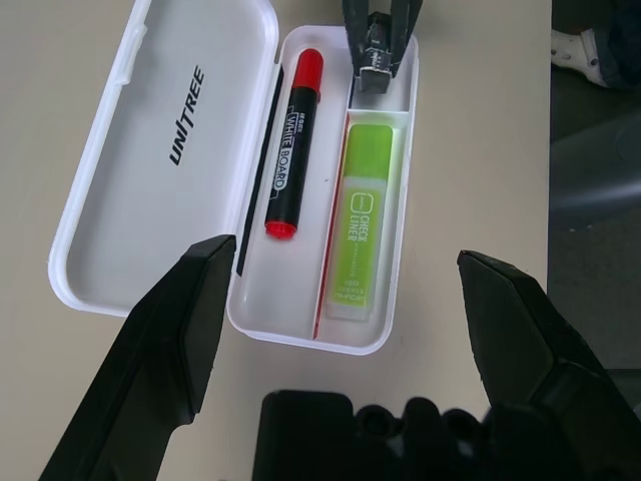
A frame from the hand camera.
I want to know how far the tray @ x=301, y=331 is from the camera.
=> ~20.7 centimetres
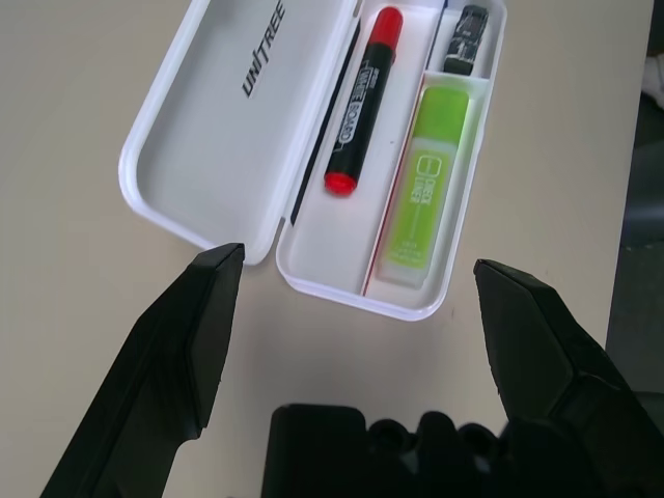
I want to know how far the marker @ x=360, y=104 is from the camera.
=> ~22.9 centimetres
